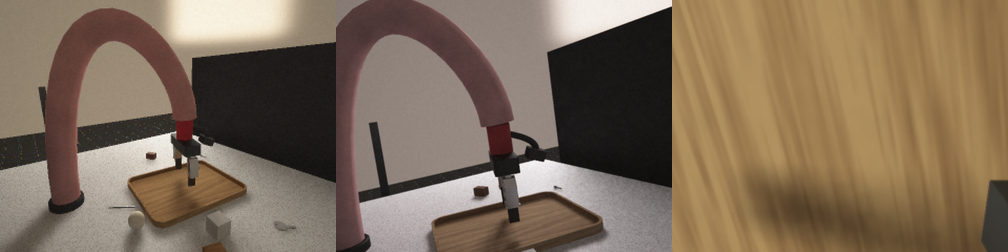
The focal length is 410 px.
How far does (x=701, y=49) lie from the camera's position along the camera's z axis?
0.131 meters

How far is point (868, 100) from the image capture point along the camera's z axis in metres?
0.135

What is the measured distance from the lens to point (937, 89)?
0.438 ft

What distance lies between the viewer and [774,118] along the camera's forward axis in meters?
0.138

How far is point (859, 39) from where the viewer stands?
0.129 metres

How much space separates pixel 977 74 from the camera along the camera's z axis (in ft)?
0.432

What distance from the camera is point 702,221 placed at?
0.496 ft

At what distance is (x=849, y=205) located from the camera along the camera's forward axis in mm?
148

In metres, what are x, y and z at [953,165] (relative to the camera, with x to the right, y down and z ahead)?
(0.039, 0.014, 0.142)

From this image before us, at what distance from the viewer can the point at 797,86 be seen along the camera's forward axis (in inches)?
5.28
